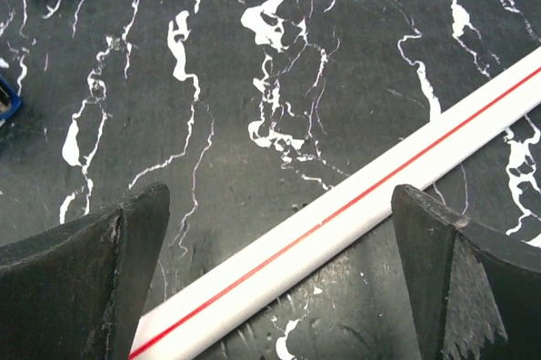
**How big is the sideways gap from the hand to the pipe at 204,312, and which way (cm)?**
3.1 centimeters to the left.

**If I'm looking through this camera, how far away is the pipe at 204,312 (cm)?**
15.7 centimeters.

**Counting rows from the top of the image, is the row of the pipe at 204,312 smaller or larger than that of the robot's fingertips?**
Larger.

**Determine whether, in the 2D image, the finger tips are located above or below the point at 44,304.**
Above.

